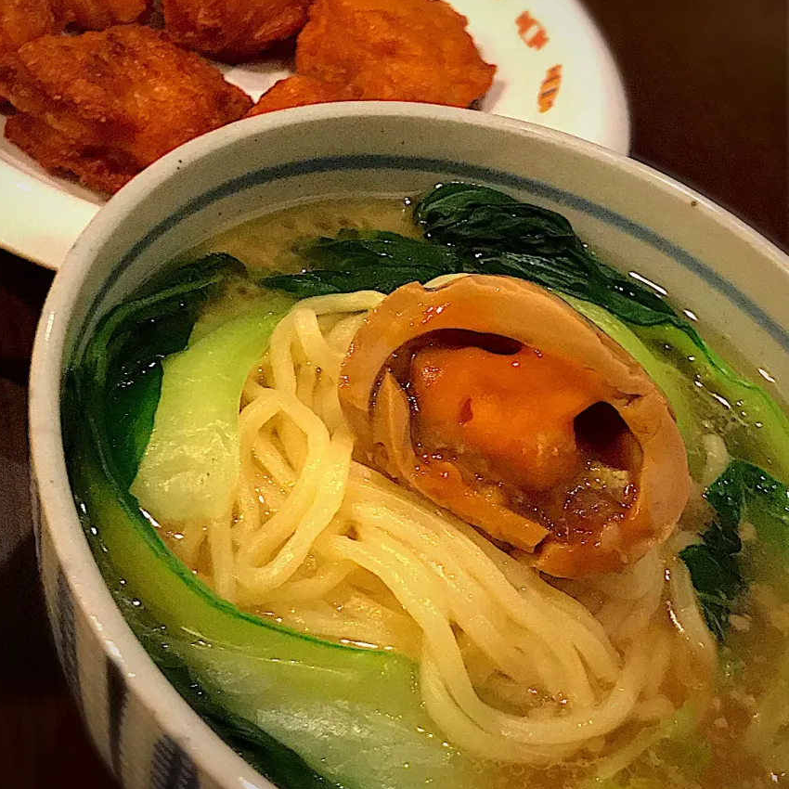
How long is it, the fried chicken nugget at x=113, y=101, in centimeters?
It's 5.1 cm long.
Could you tell me whether the orange egg yolk at x=503, y=411 would fit into a gap 4.9 cm wide? Return a boolean.
true
Looking at the fried chicken nugget at x=113, y=101, how wide is it, in centimeters?
3.3 cm wide.
Depth estimate for the fried chicken nugget at x=113, y=101, please. I need it in centimeters.
I'd estimate 31.5 cm.
